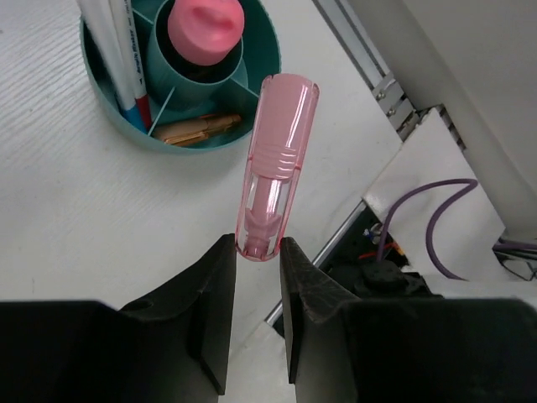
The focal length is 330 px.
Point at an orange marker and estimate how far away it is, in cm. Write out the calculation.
Position in the image: (197, 128)
Edge pixels: (194, 118), (199, 141)
Size in the image = √((199 − 194)² + (141 − 118)²) = 24 px
Real size ≈ 2.2 cm
Depth = focal length × real size / size in the image = 330 × 2.2 / 24 = 30.3 cm
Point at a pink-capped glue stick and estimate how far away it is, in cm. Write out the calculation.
Position in the image: (205, 28)
Edge pixels: (168, 33), (242, 33)
Size in the image = 242 − 168 = 74 px
Real size ≈ 4.6 cm
Depth = focal length × real size / size in the image = 330 × 4.6 / 74 = 20.5 cm
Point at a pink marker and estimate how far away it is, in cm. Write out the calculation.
Position in the image: (277, 160)
Edge pixels: (255, 261), (293, 74)
Size in the image = √((293 − 255)² + (261 − 74)²) = 191 px
Real size ≈ 8.0 cm
Depth = focal length × real size / size in the image = 330 × 8.0 / 191 = 13.8 cm
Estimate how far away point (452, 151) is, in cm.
50.6
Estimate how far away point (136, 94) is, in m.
0.26
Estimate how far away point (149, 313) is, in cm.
6.5
